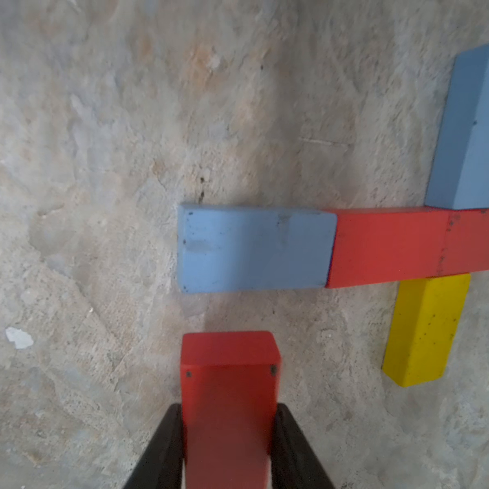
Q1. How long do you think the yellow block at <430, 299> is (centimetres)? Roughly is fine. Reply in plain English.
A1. Approximately 6 centimetres.

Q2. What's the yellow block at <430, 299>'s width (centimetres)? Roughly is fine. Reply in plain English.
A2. 3 centimetres

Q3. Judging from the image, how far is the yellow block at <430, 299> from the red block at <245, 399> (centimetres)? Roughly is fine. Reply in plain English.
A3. Estimated: 12 centimetres.

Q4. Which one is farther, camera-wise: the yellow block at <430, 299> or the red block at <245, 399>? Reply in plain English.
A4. The yellow block is the more distant one.

